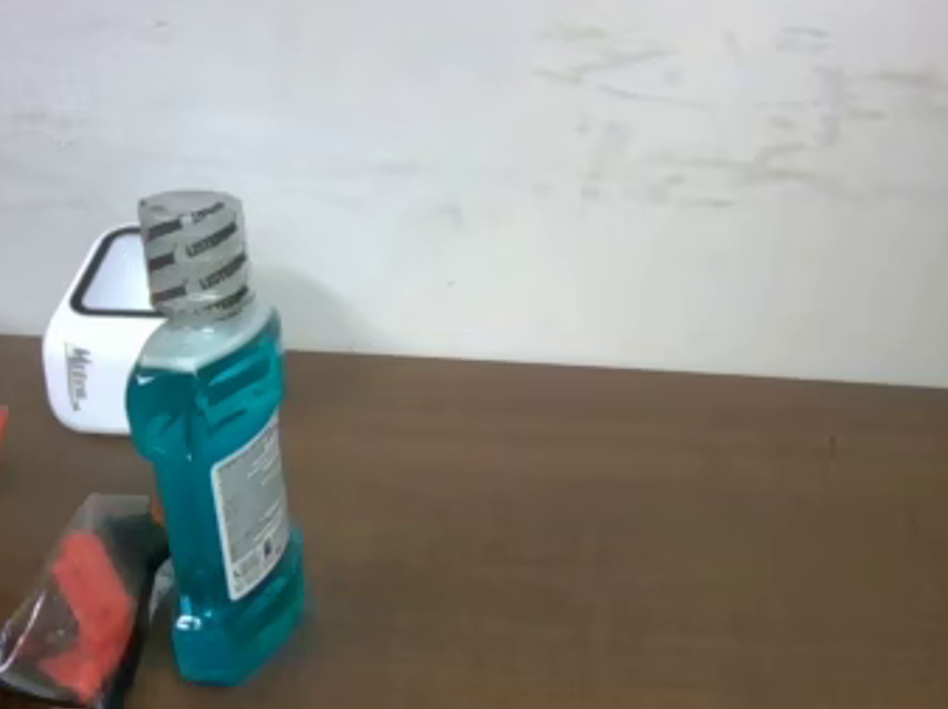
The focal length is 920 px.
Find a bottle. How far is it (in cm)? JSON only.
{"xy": [206, 384], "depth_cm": 28.7}
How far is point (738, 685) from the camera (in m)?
0.360
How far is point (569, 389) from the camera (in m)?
0.598
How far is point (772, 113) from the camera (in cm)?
54.3
